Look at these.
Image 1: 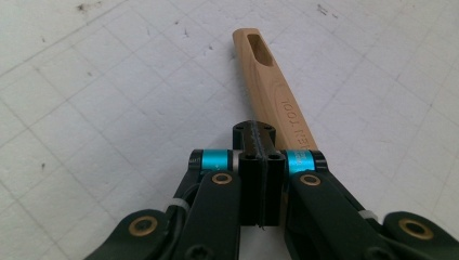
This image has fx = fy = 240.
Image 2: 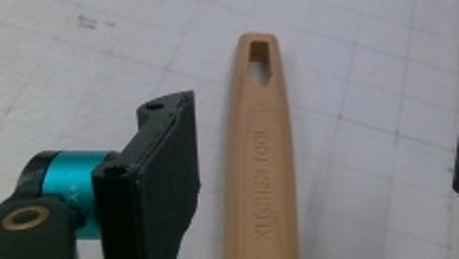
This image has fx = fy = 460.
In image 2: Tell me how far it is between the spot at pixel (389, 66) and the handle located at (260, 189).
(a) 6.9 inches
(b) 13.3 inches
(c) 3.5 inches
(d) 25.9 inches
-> c
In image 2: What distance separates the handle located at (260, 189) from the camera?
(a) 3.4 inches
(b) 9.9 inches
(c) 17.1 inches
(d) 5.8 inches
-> d
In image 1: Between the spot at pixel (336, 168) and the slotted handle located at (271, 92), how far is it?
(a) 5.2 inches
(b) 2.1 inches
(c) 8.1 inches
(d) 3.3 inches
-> b
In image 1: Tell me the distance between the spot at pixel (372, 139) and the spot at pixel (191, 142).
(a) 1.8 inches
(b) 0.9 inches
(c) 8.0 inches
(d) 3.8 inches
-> d
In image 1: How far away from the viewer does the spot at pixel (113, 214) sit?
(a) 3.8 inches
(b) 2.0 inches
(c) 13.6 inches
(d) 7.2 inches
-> a
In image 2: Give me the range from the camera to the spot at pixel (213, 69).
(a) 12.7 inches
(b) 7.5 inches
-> b
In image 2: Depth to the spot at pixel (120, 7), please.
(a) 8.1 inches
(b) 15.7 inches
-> a
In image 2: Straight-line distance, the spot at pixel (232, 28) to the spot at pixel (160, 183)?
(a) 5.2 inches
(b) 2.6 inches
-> a
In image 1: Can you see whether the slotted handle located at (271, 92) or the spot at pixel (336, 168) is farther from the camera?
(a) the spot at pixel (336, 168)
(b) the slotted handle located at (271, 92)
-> a
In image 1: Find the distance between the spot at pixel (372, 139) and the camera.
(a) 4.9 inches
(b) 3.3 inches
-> a
